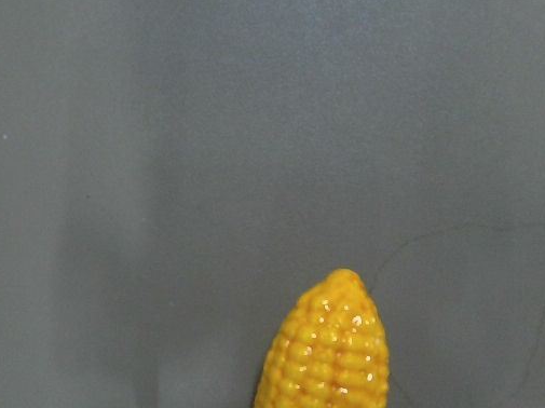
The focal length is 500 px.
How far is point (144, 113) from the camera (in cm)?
18.3
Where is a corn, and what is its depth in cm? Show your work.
Position in the image: (318, 406)
Opposite edges: (266, 358), (387, 385)
Apparent size = √((387 - 266)² + (385 - 358)²) = 124 px
Actual size ≈ 3.7 cm
Depth = focal length · actual size / apparent size = 500 · 3.7 / 124 = 14.9 cm
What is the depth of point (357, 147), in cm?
18.0
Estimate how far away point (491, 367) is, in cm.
17.9
